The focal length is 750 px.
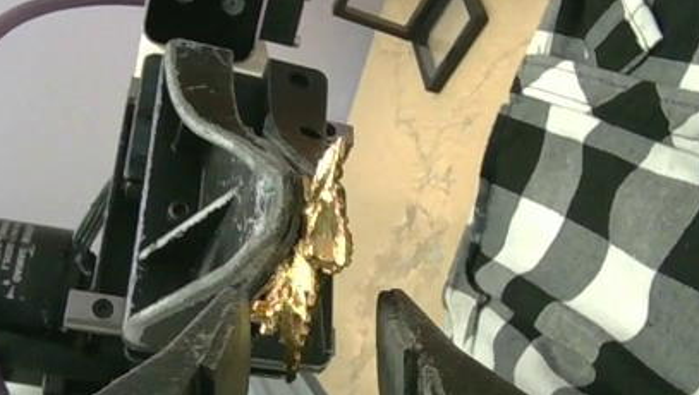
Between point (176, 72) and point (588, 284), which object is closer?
point (176, 72)

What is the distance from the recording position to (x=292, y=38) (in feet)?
0.965

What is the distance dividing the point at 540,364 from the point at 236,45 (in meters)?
0.202

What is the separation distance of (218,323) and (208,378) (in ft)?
0.075

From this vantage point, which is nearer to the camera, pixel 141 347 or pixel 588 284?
pixel 141 347

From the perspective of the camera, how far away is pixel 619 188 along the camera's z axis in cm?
36.1

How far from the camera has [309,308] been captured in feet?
0.448

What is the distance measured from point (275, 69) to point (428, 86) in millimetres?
327

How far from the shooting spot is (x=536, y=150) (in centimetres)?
43.0

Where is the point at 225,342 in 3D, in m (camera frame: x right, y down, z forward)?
(-0.018, 0.022, 0.109)

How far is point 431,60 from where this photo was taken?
58.0cm

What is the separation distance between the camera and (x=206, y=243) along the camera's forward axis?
199 mm

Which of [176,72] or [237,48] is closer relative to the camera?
[176,72]

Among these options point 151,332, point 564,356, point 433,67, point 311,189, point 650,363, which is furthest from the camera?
point 433,67

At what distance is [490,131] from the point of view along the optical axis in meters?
0.491

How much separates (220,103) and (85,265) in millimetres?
102

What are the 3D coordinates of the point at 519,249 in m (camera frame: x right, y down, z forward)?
(0.095, 0.030, 0.423)

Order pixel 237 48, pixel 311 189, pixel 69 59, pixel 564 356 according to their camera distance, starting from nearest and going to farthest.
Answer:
pixel 311 189 < pixel 237 48 < pixel 564 356 < pixel 69 59

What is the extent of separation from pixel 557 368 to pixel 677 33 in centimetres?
16.6

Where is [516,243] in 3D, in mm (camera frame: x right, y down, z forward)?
(94, 26, 427)

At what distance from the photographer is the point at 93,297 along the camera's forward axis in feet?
0.699

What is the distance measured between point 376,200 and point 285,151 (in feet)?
1.427

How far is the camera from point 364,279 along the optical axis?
2.000ft
